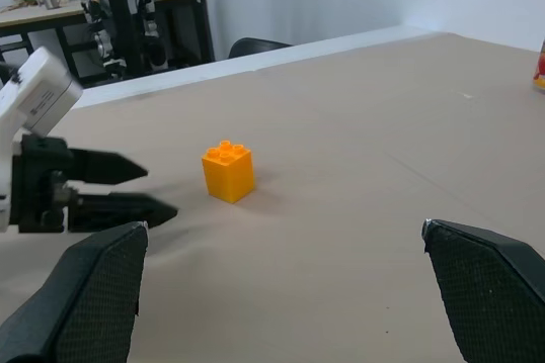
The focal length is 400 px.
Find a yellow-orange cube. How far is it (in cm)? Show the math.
Location: (229, 175)
Edges: (224, 140), (233, 202)
Size in pixels = √((233 − 224)² + (202 − 140)²) = 63 px
Actual size ≈ 5.2 cm
Depth = focal length × actual size / size in pixels = 400 × 5.2 / 63 = 33.0 cm
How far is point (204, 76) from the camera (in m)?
0.693
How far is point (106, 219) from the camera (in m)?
0.261
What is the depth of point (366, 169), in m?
0.356
